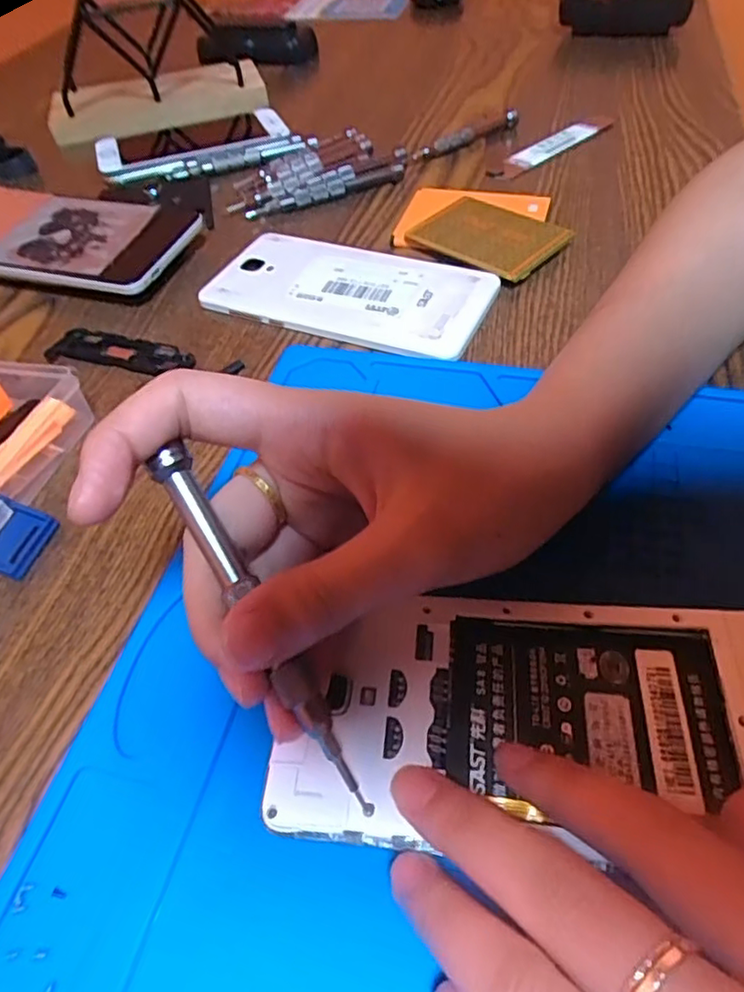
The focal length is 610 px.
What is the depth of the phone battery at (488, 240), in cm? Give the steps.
Opposite edges: (406, 239), (570, 233)
True size parallel to the image plane: about 9.0 cm
Size in pixels = sqrt((570 - 406)^2 + (239 - 233)^2) = 164 px
Distance = focal length * true size / size in pixels = 610 * 9.0 / 164 = 33.5 cm
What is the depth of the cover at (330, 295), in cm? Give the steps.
Opposite edges: (218, 272), (483, 320)
True size parallel to the image plane: about 13.8 cm
Size in pixels = sqrt((483 - 218)^2 + (320 - 272)^2) = 269 px
Distance = focal length * true size / size in pixels = 610 * 13.8 / 269 = 31.3 cm
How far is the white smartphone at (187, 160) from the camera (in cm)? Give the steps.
Opposite edges: (98, 172), (300, 136)
True size parallel to the image plane: about 14.7 cm
Size in pixels = sqrt((300 - 98)^2 + (172 - 136)^2) = 205 px
Distance = focal length * true size / size in pixels = 610 * 14.7 / 205 = 43.7 cm
